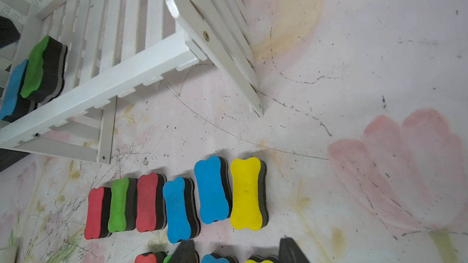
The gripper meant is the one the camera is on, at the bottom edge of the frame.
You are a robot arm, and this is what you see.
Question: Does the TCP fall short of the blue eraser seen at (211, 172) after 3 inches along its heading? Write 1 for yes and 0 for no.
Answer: 1

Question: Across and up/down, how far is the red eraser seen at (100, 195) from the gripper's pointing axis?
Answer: 8.4 inches to the left, 5.6 inches down.

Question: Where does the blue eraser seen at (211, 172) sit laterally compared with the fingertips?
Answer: 1.2 inches to the left.

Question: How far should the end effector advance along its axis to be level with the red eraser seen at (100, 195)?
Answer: 7.3 inches.

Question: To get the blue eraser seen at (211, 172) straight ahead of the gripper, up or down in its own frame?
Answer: Down.

